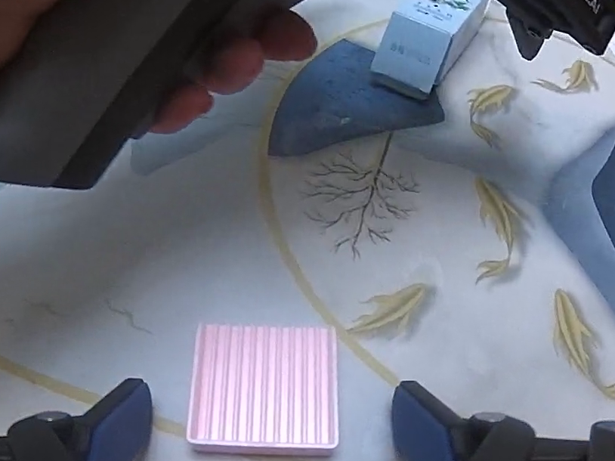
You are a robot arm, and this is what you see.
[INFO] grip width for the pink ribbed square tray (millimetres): 43
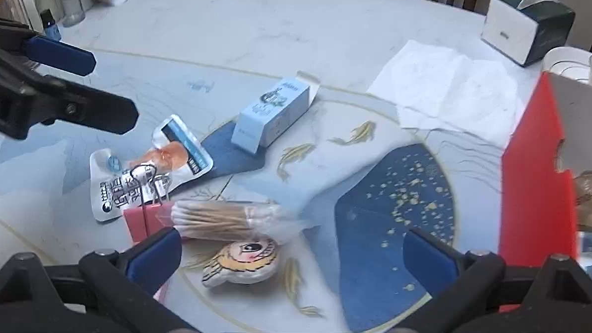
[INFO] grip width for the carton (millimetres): 38
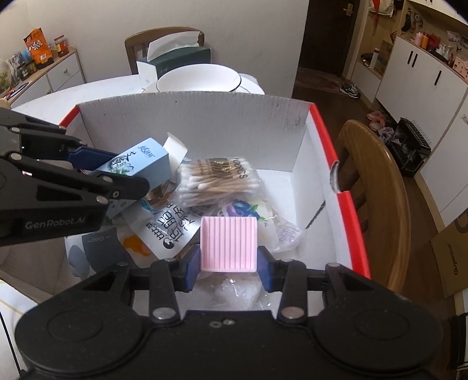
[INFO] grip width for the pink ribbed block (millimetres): 40
